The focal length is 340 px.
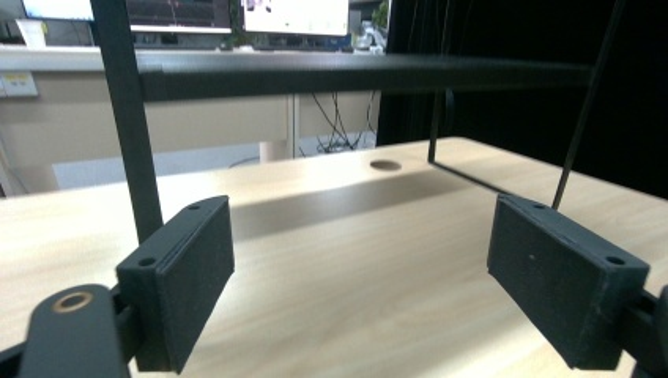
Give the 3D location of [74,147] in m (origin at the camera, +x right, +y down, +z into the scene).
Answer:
(-0.936, -0.153, 1.225)

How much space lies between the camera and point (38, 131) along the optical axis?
3.822 ft

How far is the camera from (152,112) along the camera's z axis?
49.69 inches

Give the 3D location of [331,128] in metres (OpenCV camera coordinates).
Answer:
(-0.012, -0.287, 1.605)

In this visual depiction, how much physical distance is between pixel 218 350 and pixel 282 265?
0.297 ft

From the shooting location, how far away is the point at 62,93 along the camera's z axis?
3.782ft

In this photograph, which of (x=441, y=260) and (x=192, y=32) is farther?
(x=192, y=32)

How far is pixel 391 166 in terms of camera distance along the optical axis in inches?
20.79

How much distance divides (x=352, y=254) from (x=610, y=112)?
0.820 meters

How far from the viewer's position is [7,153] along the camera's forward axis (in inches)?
45.48

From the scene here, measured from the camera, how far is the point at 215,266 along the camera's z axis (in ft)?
0.290

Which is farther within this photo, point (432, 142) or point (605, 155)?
point (605, 155)

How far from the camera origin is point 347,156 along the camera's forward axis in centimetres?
56.3

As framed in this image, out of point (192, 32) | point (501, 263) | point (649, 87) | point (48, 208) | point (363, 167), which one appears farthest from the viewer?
point (192, 32)

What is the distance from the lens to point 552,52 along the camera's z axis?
0.978 meters

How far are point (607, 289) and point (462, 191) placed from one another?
15.78 inches

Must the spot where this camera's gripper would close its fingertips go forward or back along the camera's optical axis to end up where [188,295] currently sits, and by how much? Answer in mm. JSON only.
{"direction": "back", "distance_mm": 40}

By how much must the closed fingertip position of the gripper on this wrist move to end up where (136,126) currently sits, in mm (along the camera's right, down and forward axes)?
(-100, -36, 42)

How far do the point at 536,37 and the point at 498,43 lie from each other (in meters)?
0.116

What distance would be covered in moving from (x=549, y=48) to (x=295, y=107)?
3.047ft

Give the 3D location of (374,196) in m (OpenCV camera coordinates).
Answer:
(0.049, 0.008, 0.419)

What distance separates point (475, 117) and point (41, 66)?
141.7cm

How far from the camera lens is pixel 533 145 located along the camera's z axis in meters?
0.948

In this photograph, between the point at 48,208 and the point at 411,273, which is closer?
the point at 411,273

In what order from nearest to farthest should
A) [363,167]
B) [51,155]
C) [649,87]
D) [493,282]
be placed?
[493,282] < [363,167] < [649,87] < [51,155]

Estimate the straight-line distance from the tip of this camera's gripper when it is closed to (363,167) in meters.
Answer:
0.407

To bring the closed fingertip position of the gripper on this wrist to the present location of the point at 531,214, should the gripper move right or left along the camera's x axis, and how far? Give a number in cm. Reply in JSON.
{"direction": "right", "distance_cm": 3.9}
